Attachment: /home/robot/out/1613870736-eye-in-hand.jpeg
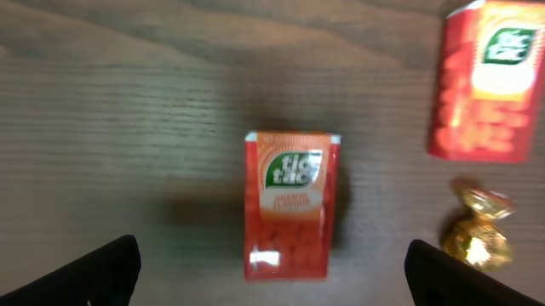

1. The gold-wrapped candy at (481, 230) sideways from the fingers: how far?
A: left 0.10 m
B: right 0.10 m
B
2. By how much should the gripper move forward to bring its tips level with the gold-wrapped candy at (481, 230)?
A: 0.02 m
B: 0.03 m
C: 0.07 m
B
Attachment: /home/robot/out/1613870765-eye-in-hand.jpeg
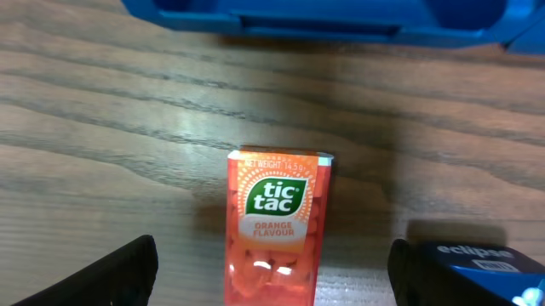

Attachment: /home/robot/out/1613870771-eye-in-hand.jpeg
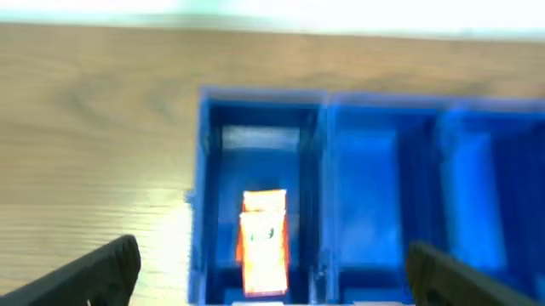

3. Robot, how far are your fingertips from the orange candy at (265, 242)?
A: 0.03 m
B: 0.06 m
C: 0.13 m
C
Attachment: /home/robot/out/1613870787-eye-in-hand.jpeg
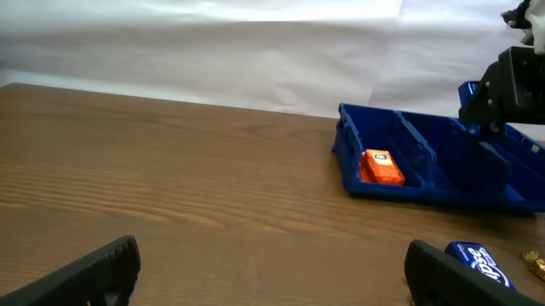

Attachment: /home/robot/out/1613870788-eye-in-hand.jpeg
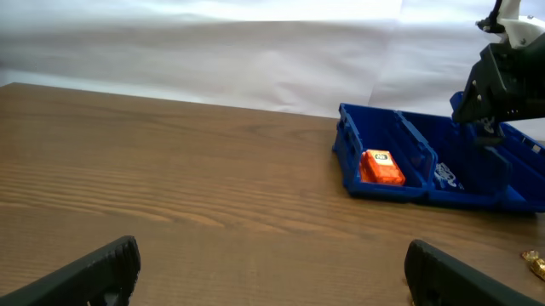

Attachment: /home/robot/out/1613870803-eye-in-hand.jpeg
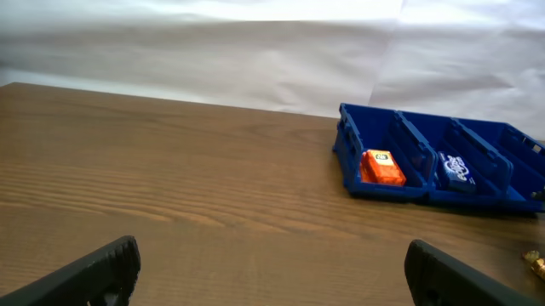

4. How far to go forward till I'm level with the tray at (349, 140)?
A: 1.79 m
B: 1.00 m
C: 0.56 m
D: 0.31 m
D
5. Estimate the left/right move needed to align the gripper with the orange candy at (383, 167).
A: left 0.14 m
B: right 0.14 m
B
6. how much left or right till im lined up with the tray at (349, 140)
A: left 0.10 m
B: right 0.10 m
B
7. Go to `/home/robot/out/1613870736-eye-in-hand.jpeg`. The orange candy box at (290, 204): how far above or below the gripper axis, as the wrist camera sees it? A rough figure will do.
up 0.01 m
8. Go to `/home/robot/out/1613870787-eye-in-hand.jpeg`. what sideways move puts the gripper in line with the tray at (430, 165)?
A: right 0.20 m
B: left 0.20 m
A
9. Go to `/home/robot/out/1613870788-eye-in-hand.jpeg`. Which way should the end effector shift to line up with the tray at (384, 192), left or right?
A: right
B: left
A
